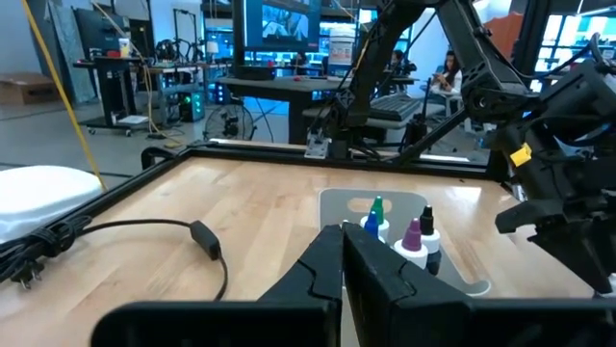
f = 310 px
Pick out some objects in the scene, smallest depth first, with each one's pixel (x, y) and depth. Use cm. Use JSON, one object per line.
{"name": "white bottle", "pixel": [430, 237], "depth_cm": 27.3}
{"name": "black power cable", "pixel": [19, 257], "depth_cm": 33.2}
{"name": "white plastic container", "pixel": [33, 196], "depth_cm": 101.7}
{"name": "black keyboard", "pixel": [398, 107], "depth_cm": 104.6}
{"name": "black desk", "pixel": [298, 94], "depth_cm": 113.3}
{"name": "computer monitor", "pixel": [269, 25], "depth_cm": 125.4}
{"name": "black fan", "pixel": [233, 121], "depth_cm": 334.4}
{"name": "computer monitor", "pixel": [96, 31], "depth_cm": 351.7}
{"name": "white plastic container", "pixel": [124, 43], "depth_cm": 354.7}
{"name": "black rolling cart", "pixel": [115, 93], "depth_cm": 375.5}
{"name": "cardboard box", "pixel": [17, 88], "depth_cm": 431.1}
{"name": "computer tower", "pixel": [192, 105], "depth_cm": 431.8}

